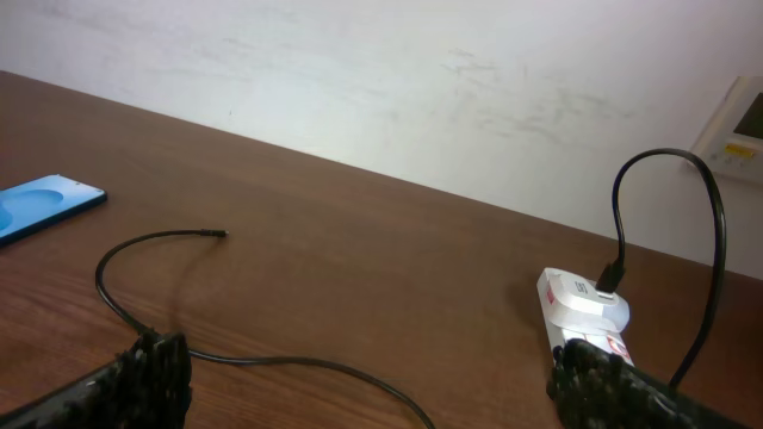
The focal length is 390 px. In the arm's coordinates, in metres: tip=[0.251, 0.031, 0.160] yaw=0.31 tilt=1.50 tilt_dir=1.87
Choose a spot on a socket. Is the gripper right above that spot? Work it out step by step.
Socket: pixel (582, 303)
Going straight down, the gripper lands: below the picture
Gap right in the picture ≈ 0.205 m
Gap up in the picture ≈ 0.196 m
Picture right, in the arm's axes = (cos(yaw), sin(yaw)) = (cos(0.31), sin(0.31)) = (0.952, 0.305)
Picture up, in the arm's axes = (-sin(yaw), cos(yaw)) = (-0.305, 0.952)
Move = gap right × picture right + gap up × picture up = 0.205 × (0.952, 0.305) + 0.196 × (-0.305, 0.952) = (0.135, 0.249) m
Goal = tip + move = (0.251, 0.031) + (0.135, 0.249) = (0.386, 0.280) m
Length of the move = √(0.135² + 0.249²) = 0.283 m
Lined up (within 0.02 m)? 0.283 ≥ 0.02, so no
